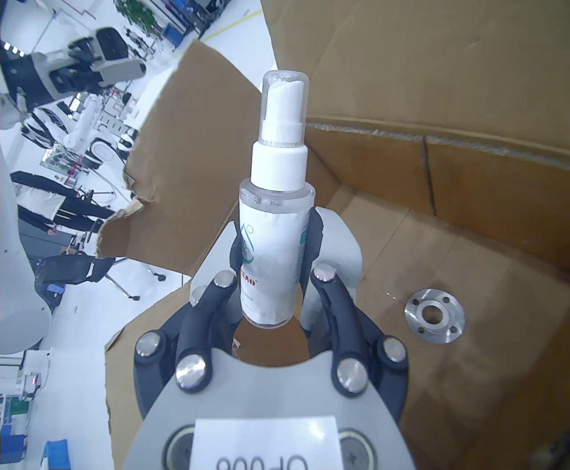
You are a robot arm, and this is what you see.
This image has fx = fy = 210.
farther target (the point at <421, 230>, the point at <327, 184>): the point at <327, 184>
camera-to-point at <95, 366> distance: 2152mm
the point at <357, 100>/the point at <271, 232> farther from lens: the point at <357, 100>
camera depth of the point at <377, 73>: 135mm
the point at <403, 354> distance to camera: 65mm
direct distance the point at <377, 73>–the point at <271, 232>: 130mm
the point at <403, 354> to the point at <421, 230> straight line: 242mm
